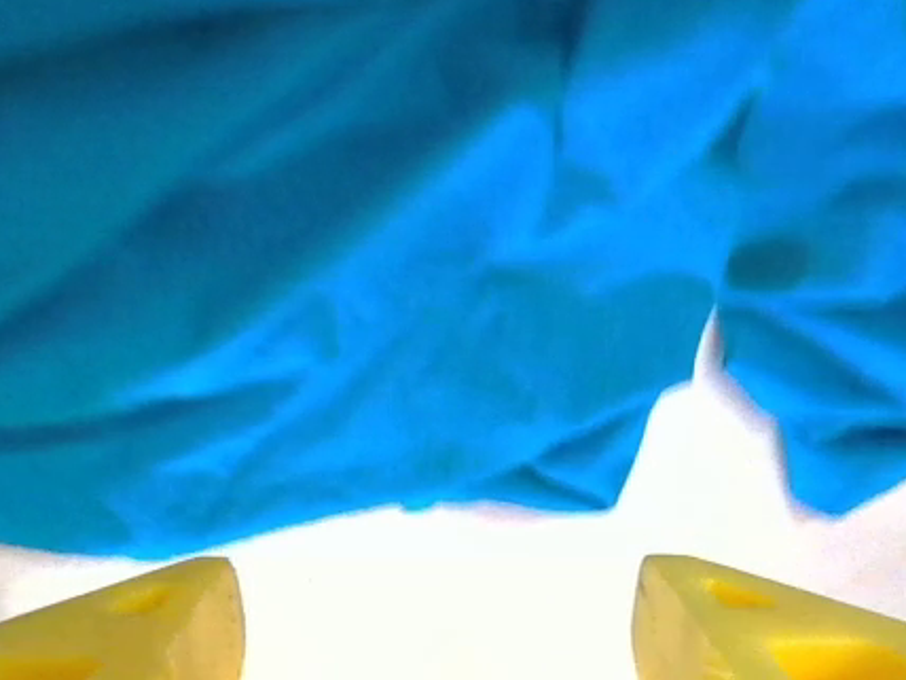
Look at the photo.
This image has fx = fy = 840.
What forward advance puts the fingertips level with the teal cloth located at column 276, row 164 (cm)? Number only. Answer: 8.3
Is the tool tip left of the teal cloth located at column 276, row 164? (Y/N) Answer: N
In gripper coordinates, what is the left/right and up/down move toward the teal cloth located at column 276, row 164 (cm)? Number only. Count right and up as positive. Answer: [-3.0, 2.5]
